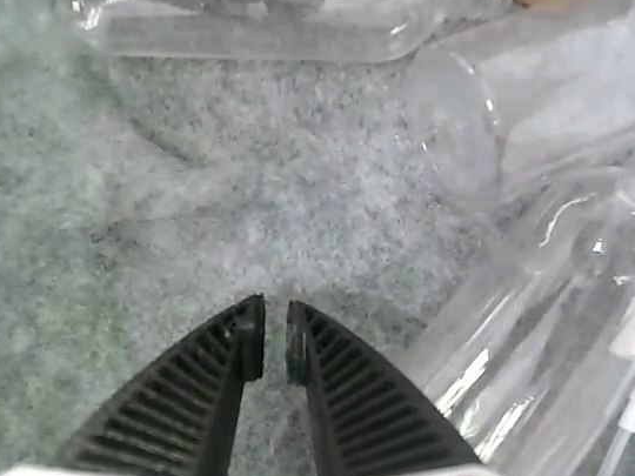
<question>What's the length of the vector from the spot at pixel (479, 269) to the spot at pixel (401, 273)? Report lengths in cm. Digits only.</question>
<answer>2.2</answer>
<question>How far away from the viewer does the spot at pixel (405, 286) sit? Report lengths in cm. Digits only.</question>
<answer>14.3</answer>
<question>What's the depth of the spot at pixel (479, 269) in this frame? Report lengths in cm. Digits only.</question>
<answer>14.6</answer>
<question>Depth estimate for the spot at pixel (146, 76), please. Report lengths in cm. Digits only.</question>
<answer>13.9</answer>
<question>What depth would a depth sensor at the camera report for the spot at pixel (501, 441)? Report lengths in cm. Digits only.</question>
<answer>14.2</answer>
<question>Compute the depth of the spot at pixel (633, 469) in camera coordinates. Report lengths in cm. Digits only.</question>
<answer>14.7</answer>
